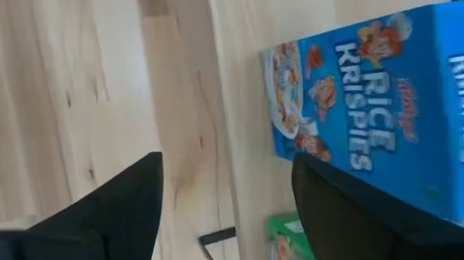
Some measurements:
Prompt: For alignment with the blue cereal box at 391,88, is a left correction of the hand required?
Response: Nope.

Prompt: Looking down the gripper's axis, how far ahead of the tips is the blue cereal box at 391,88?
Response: Approx. 0.018 m.

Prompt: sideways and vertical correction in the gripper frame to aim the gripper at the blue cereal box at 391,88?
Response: Right by 0.060 m / up by 0.022 m.

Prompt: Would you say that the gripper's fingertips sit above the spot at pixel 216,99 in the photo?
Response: Nope.

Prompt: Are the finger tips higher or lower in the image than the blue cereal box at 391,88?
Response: Lower.

